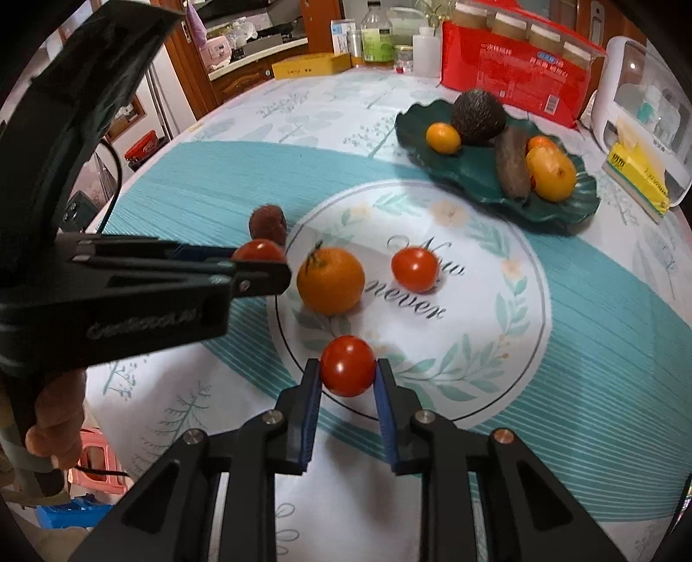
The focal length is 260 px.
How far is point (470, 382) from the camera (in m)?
0.133
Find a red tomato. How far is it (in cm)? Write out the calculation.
Position in the image: (347, 362)
Edge pixels: (347, 335), (347, 397)
Apparent size = 397 − 335 = 62 px
Physical size ≈ 2.7 cm
Depth = focal length × physical size / apparent size = 260 × 2.7 / 62 = 11.3 cm
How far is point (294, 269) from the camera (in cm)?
18.2
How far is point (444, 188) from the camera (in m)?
0.208
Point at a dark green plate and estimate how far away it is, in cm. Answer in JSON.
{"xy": [469, 168], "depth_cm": 21.4}
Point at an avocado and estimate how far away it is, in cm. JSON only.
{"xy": [479, 118], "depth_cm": 19.8}
